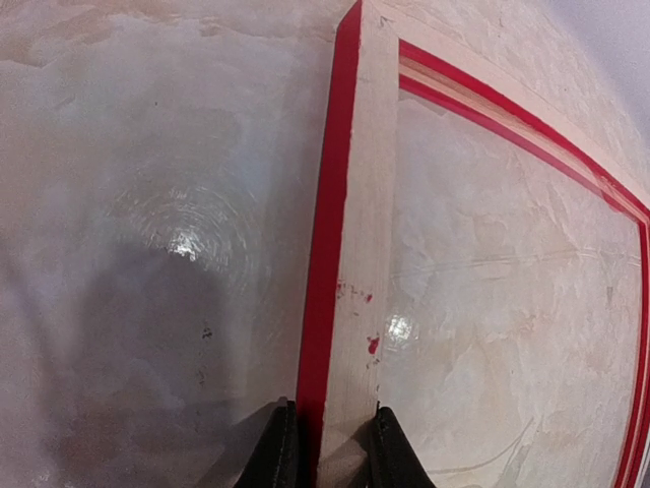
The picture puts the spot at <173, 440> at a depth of 8.3cm.
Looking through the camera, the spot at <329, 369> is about 8.5cm away.
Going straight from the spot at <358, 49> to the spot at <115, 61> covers 7.9cm.
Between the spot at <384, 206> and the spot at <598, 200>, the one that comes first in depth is the spot at <384, 206>.
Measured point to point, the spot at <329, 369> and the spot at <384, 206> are 4.7cm apart.
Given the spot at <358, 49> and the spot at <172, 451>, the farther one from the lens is the spot at <358, 49>.
